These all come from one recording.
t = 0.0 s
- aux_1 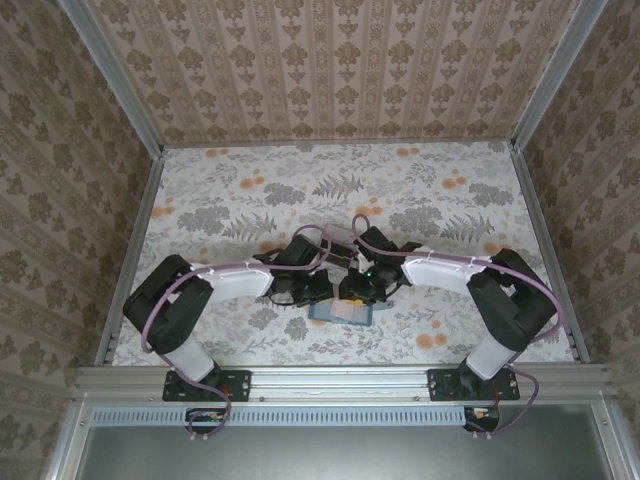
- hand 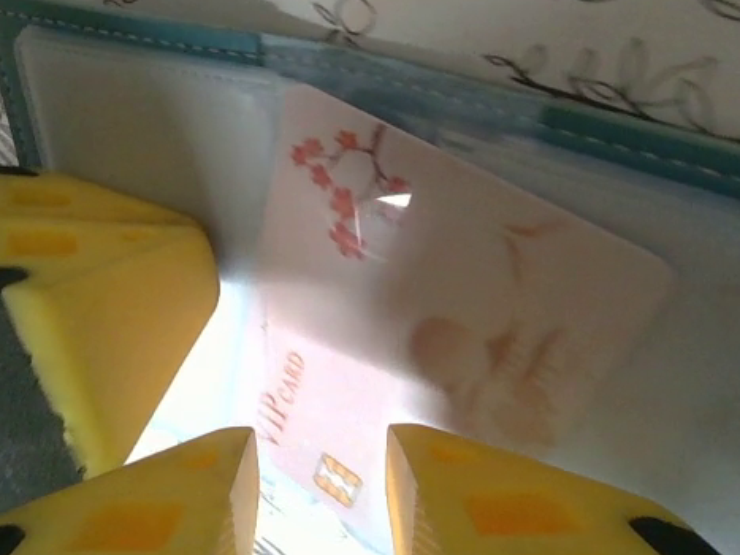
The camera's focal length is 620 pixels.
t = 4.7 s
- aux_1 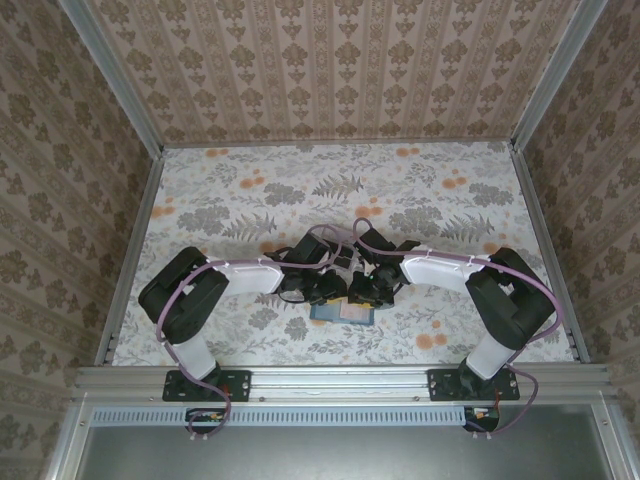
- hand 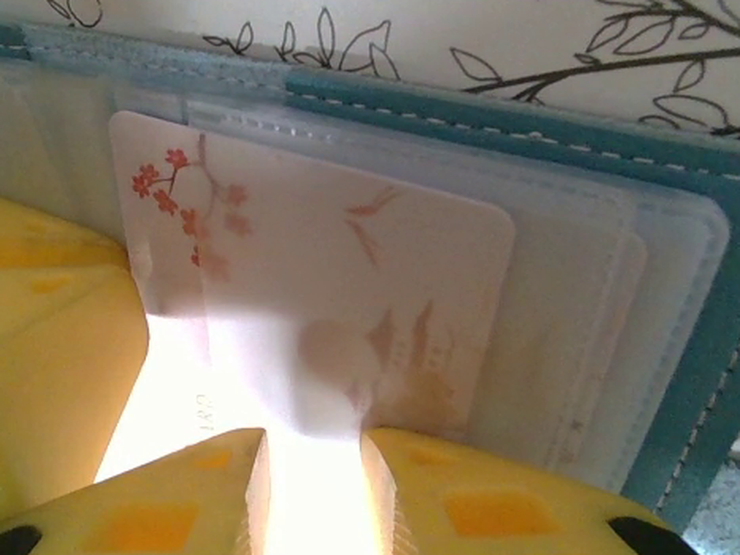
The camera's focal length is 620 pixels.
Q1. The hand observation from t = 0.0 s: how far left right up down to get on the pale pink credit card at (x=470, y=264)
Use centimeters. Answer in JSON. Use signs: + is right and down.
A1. {"right_cm": 2.1, "down_cm": -2.7}

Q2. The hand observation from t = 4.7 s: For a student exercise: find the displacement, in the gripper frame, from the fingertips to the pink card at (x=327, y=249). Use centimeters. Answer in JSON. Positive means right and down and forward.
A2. {"right_cm": 0.0, "down_cm": -3.4, "forward_cm": 0.1}

